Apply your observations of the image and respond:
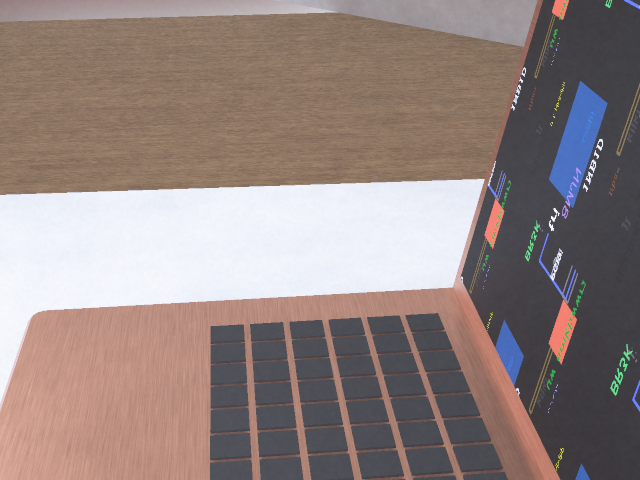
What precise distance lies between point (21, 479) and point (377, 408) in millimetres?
145

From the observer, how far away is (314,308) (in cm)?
54.3

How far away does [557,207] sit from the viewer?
1.447ft

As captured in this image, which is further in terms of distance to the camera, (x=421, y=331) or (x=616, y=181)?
(x=421, y=331)

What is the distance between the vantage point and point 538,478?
41.0 centimetres

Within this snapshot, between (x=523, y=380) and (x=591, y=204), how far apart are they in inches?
3.22

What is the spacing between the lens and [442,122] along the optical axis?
303.8cm

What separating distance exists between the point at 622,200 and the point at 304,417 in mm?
157

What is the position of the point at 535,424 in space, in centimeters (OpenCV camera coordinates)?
(8.4, 7.2, 42.5)

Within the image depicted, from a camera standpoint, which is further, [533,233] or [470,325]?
[470,325]

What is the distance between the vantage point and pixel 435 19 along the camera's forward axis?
410.5 centimetres

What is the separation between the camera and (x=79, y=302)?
0.58 metres

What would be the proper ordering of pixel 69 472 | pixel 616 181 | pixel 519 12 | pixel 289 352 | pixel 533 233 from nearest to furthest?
pixel 616 181
pixel 69 472
pixel 533 233
pixel 289 352
pixel 519 12

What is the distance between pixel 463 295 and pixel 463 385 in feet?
0.27

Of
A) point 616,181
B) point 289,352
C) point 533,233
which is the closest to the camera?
point 616,181

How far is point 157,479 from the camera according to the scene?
0.41 m

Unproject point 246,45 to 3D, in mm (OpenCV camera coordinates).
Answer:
(-266, -704, 3947)

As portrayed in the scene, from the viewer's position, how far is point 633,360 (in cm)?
35.4

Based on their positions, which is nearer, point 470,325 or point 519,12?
point 470,325

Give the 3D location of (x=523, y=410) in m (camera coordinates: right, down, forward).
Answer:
(0.082, 0.069, 0.441)

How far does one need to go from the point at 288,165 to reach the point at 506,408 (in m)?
2.29

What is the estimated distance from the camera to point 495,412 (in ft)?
1.48

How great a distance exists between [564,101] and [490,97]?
2.86 meters
